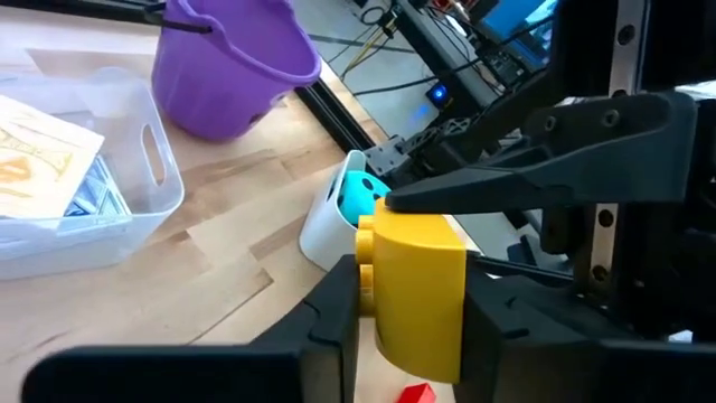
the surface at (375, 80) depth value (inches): 104.7
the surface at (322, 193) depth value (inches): 17.6
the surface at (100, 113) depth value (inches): 12.9
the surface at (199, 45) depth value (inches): 12.2
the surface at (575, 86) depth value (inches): 5.7
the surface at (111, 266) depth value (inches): 10.7
